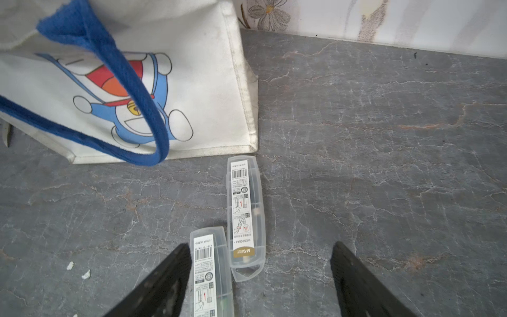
### Report the depth value at the barcode at pixel [203, 253]. Round it. Spell it out.
twenty-one centimetres

### For a straight-on approach to the canvas bag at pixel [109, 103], what lateral and vertical repositioning does the gripper need first? Round it. Spell it out.
left nineteen centimetres / up four centimetres

### What distance along the pointing axis separates the jaws from the canvas bag? Round it. Spell it out.
seventeen centimetres

### is the barcode at pixel [203, 253] more right than the gripper fingers
no

### Is the robot's tool lined up with the white paper label at pixel [240, 182], allowing 3 centimetres of error?
no

### The white paper label at pixel [240, 182]: how far in front of the fingers, along the direction the hand points? Round it. Spell it out.
fourteen centimetres

